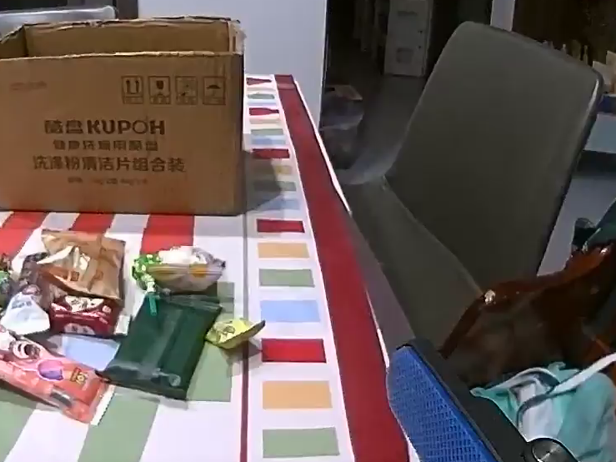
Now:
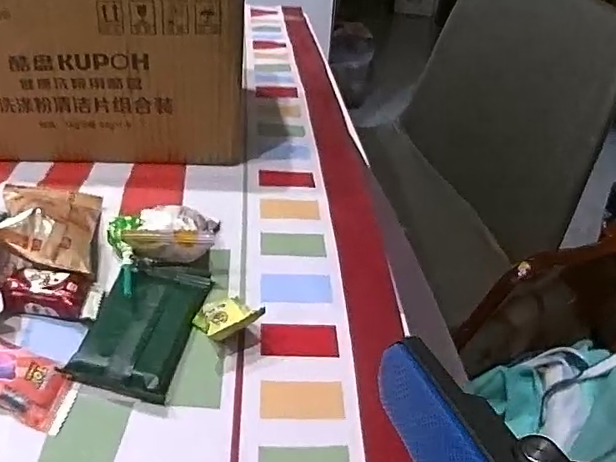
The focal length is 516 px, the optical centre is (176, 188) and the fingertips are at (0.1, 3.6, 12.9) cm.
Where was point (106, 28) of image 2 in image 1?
[128, 99]
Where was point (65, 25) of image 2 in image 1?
[94, 95]
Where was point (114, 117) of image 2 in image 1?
[133, 174]
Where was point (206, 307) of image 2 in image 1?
[216, 325]
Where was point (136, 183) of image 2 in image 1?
[152, 230]
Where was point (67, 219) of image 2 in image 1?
[100, 257]
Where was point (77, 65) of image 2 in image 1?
[103, 129]
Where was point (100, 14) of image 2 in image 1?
[124, 87]
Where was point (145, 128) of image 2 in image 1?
[159, 184]
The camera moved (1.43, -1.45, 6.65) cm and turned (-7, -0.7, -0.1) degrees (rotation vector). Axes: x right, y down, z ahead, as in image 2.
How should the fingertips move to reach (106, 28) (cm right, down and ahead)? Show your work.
In image 1: (128, 99)
Lens distortion: too large to triangulate
Depth by eye ≈ 32.9 cm
Right of the camera ≈ -4.7 cm
Down from the camera ≈ -10.6 cm
From the fingertips = (right, down, depth) - fingertips = (-4.7, -10.6, 32.9) - (0.1, 3.6, 12.9) = (-4.8, -14.2, 20.0) cm
Is that point where the fingertips would close? no
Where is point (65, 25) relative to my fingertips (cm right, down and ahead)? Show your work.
In image 1: (94, 95)
Lens distortion: too large to triangulate
Depth by eye ≈ 32.9 cm
Right of the camera ≈ -7.5 cm
Down from the camera ≈ -11.0 cm
From the fingertips = (right, down, depth) - fingertips = (-7.5, -11.0, 32.9) - (0.1, 3.6, 12.9) = (-7.6, -14.6, 20.0) cm
Is that point where the fingertips would close? no
